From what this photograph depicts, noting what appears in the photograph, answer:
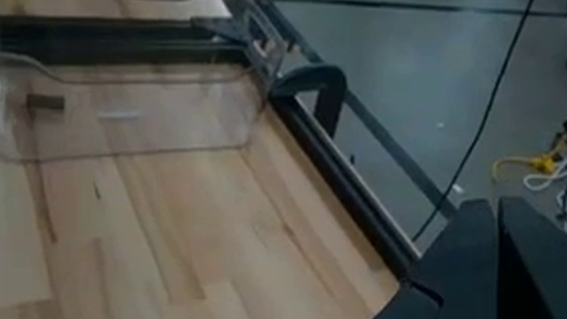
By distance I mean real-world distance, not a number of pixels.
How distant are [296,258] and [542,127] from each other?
226.0 cm

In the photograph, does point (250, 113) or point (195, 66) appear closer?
point (250, 113)

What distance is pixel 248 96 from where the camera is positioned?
646mm

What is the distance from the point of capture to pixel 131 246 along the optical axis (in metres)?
0.53

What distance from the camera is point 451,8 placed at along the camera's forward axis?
3421 millimetres

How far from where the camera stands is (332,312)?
0.51 metres

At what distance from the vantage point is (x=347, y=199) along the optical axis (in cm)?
61.2

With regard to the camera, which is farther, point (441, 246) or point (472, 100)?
point (472, 100)

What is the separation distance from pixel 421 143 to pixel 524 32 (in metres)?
1.53

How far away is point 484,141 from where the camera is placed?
92.86 inches

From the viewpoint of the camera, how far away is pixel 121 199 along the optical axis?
22.37 inches

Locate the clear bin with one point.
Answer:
(115, 72)

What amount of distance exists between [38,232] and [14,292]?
5.9cm

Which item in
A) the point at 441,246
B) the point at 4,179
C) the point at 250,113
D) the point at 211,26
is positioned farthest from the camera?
the point at 211,26

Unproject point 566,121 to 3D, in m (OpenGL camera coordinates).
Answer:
(1.208, 0.156, -2.616)

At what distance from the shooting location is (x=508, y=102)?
8.774 feet

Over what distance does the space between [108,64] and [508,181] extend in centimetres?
175.9

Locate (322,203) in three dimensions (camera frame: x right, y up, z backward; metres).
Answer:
(0.038, -0.040, -0.614)
